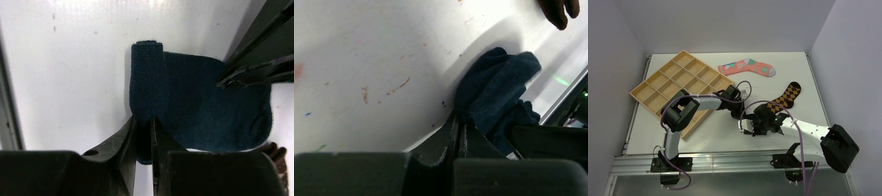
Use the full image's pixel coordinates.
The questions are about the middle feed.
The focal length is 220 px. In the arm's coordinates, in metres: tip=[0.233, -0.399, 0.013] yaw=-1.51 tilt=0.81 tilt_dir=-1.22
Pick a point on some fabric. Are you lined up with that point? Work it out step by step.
Fabric: at (499, 86)
Where the gripper would land if lowered straight down: (457, 111)
Gap right in the image ≈ 0.022 m
Gap up in the image ≈ 0.021 m
Image right, in the arm's axes = (cos(yaw), sin(yaw)) = (cos(-1.51), sin(-1.51)) = (0.061, -0.998)
Image up, in the arm's axes = (-sin(yaw), cos(yaw)) = (0.998, 0.061)
Move = gap right · image right + gap up · image up = 0.022 · (0.061, -0.998) + 0.021 · (0.998, 0.061) = (0.022, -0.021) m
New position = tip + move = (0.233, -0.399) + (0.022, -0.021) = (0.255, -0.420) m
Distance to move = √(0.022² + (-0.021)²) = 0.030 m
Lined up (within 0.02 m)? 0.030 ≥ 0.02, so no
